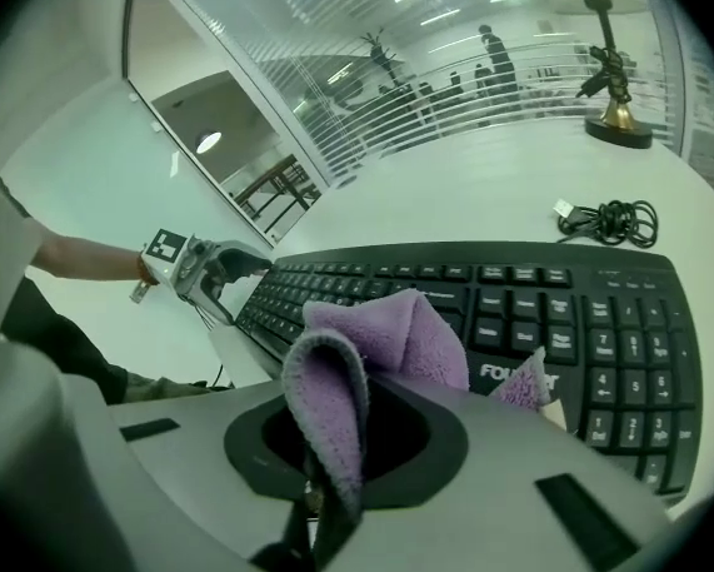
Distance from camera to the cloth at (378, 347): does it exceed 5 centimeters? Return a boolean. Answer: true
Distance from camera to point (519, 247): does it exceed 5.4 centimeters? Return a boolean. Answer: true
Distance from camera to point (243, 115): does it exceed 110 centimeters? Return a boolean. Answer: true
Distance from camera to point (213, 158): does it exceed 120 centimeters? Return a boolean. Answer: true
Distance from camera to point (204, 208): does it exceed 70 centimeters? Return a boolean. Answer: true
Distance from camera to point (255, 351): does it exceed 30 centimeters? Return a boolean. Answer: false
